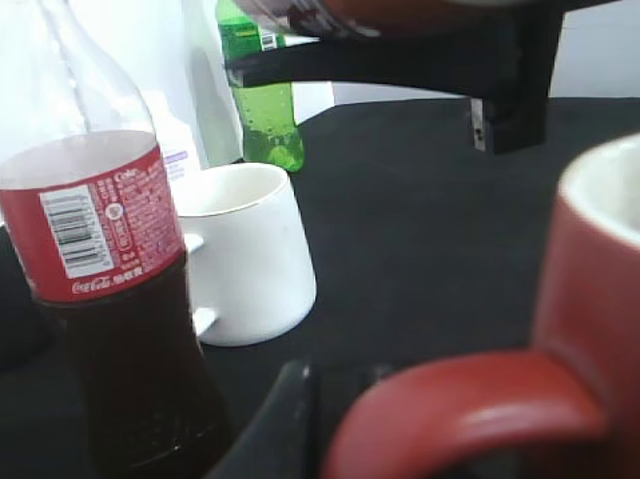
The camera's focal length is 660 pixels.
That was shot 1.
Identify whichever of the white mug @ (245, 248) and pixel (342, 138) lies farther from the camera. Pixel (342, 138) is farther.
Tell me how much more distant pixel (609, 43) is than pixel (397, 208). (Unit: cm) 17.2 cm more distance.
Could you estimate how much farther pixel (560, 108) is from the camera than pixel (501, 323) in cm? Around 31.9 cm deeper.
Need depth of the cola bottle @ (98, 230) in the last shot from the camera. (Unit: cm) The cola bottle @ (98, 230) in the last shot sits about 21.8 cm away.
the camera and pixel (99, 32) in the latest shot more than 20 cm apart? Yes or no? Yes.
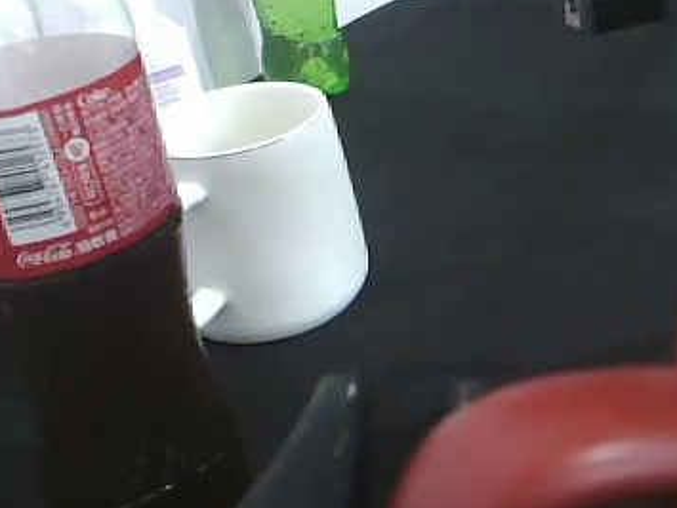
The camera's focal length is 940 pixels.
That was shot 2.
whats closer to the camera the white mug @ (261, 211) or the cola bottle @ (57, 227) It's the cola bottle.
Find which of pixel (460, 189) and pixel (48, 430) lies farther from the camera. The farther one is pixel (460, 189).
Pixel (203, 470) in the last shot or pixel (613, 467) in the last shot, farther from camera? Pixel (203, 470) in the last shot is further.
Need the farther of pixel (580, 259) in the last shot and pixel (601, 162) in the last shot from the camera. The farther one is pixel (601, 162) in the last shot.
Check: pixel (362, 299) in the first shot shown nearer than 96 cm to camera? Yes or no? Yes.
